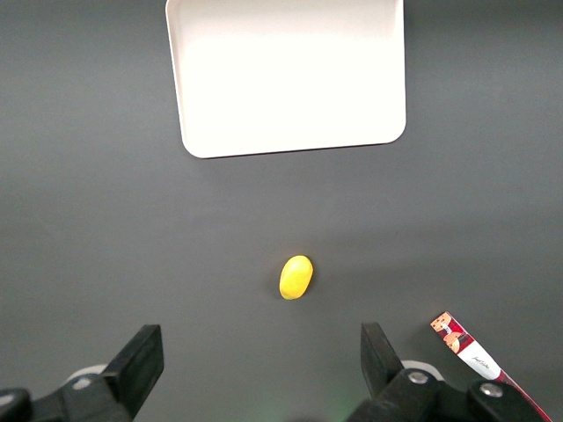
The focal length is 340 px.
[request] How far into the scene is the tray at (289, 75), counting from the camera?
[reply] The distance from the camera to the tray at (289, 75) is 56.3 centimetres.
[request] Can you see the box?
[reply] yep
